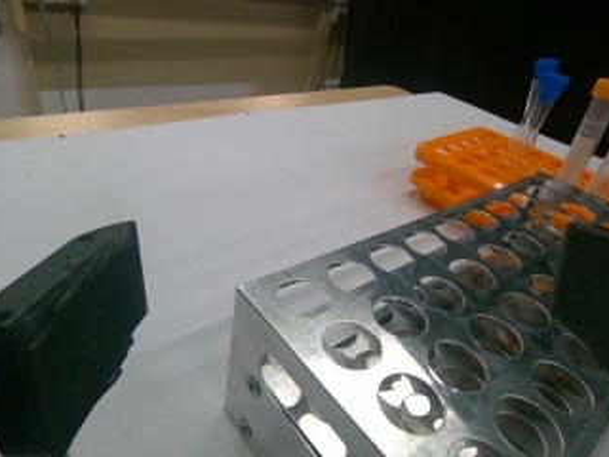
Seen from the camera, of pixel 216,235 and pixel 438,170 the further one is pixel 438,170.
Straight-line distance, pixel 158,410 to pixel 438,170: 277 mm.
Judging by eye, pixel 48,29 is 1316 mm from the camera.
In the real scene, pixel 48,29 and pixel 216,235 are separated by 1437 mm, point to point.
From where the picture was taken, pixel 4,248 is about 241 mm away.
